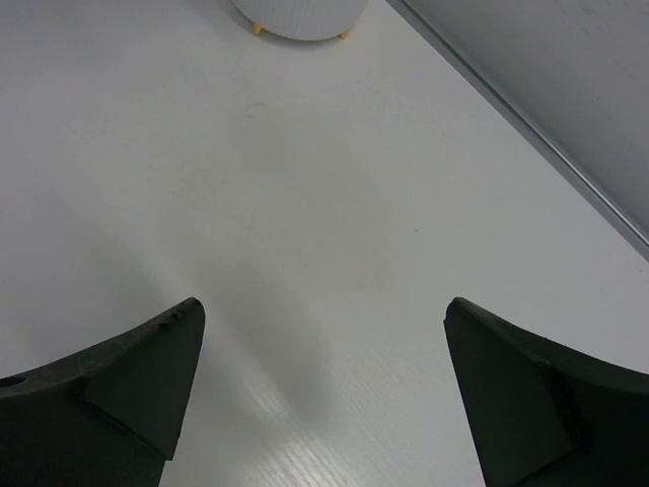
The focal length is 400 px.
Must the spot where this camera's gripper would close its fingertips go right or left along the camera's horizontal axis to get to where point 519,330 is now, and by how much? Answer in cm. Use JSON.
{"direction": "right", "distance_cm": 5.4}

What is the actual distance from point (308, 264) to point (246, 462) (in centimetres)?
14.3

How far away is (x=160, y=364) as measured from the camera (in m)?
0.11

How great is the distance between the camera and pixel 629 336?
1.195 ft

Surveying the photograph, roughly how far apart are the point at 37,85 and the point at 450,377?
1.305 feet

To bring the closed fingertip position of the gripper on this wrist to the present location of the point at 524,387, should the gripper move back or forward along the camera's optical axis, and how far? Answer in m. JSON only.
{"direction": "back", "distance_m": 0.059}

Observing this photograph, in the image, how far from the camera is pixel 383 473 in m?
0.27

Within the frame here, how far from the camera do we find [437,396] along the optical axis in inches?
11.84

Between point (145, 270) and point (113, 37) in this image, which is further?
point (113, 37)

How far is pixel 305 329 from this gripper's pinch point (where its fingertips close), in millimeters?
152

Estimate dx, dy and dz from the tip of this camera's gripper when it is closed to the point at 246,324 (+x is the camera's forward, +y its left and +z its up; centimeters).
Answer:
(13.7, 5.7, -3.3)

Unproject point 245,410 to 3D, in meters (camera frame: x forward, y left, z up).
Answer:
(0.265, 0.056, -0.110)

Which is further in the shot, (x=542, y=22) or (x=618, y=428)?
(x=542, y=22)

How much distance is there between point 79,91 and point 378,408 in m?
0.34

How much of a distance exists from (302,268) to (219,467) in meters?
0.14

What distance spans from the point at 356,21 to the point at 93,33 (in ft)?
0.79

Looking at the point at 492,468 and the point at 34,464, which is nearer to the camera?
the point at 34,464

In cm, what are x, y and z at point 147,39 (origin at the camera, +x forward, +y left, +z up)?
(35.3, 16.3, 18.5)

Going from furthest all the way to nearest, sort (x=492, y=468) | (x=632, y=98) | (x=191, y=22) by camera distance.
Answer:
(x=632, y=98), (x=191, y=22), (x=492, y=468)

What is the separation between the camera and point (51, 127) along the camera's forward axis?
0.992ft

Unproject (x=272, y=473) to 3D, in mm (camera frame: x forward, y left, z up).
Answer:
(256, 37, -147)

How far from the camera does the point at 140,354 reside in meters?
0.10

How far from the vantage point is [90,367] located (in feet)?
0.28

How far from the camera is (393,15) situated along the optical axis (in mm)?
442

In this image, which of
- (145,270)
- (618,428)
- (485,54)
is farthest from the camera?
(485,54)

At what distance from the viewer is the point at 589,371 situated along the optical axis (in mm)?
78

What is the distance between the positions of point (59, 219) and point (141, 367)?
23.7 centimetres
